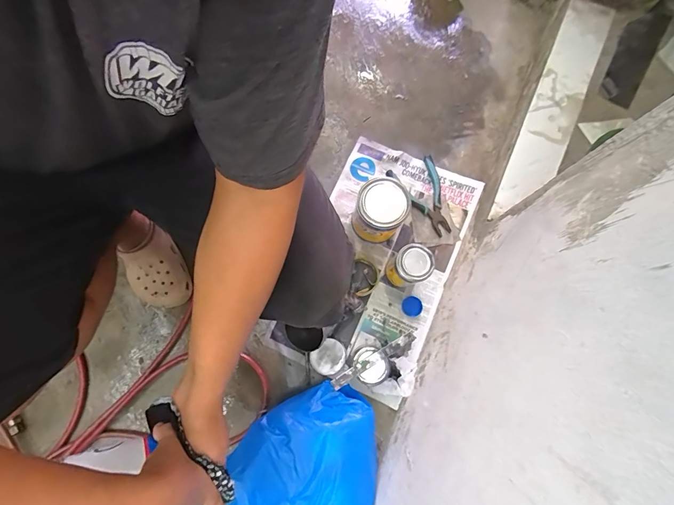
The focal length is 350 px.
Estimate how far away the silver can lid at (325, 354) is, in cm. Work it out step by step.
Opposite edges: (315, 371), (343, 345)
Physical span ~ 8.1 cm
Span in pixels = sqrt((343 - 315)**2 + (371 - 345)**2) = 38 px
Distance from the camera = focal length * physical span / span in pixels = 350 * 8.1 / 38 = 74.6 cm
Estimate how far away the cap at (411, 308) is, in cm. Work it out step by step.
Opposite edges: (400, 306), (423, 306)
Physical span ~ 5.0 cm
Span in pixels = 423 - 400 = 23 px
Distance from the camera = focal length * physical span / span in pixels = 350 * 5.0 / 23 = 76.1 cm
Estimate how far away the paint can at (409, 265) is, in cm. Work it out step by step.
Opposite edges: (385, 266), (434, 266)
Physical span ~ 9.9 cm
Span in pixels = 434 - 385 = 49 px
Distance from the camera = focal length * physical span / span in pixels = 350 * 9.9 / 49 = 70.7 cm
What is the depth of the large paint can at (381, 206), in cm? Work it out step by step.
Opposite edges: (380, 177), (380, 243)
Physical span ~ 14.0 cm
Span in pixels = 243 - 177 = 66 px
Distance from the camera = focal length * physical span / span in pixels = 350 * 14.0 / 66 = 74.2 cm
